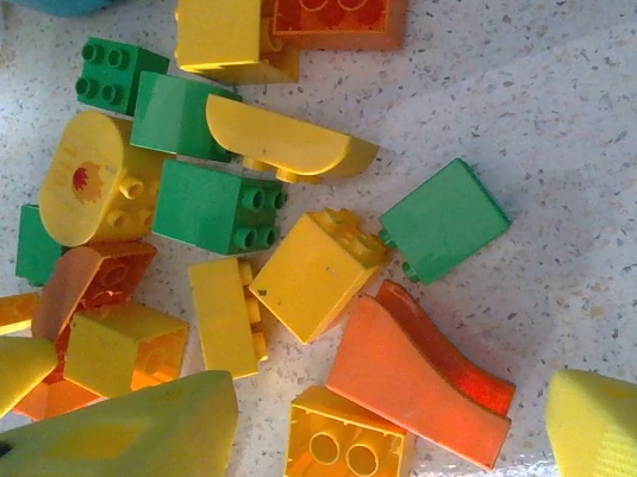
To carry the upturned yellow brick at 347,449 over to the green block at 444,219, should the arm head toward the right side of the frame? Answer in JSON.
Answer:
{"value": "yes"}
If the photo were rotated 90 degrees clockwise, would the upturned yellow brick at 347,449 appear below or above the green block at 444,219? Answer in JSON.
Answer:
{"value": "above"}
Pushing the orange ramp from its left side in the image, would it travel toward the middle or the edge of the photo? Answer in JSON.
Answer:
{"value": "the edge"}
